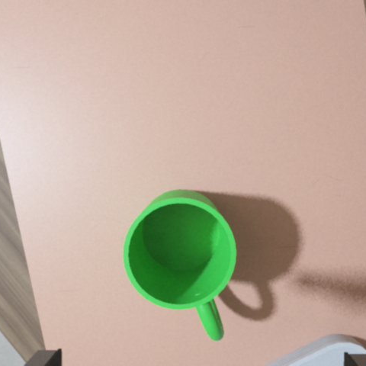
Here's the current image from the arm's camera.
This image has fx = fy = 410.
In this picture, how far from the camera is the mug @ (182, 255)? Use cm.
31
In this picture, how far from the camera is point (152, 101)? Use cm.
31
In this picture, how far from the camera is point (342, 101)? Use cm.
31
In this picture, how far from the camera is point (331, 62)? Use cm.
31
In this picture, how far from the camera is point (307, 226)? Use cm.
32
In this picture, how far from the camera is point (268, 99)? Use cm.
31
